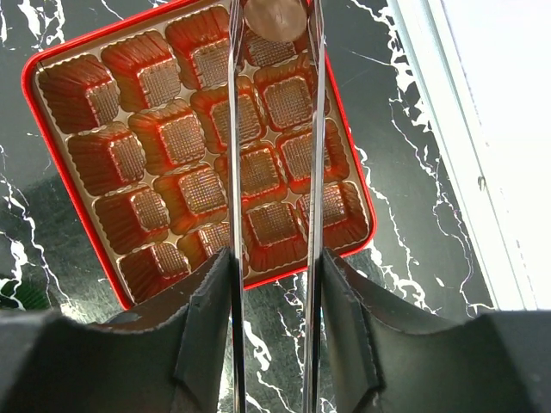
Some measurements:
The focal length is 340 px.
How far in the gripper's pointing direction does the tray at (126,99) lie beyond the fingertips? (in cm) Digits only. 12
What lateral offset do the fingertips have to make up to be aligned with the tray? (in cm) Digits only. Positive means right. -10
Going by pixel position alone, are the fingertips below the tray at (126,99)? yes
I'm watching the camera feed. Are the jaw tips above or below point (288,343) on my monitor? above
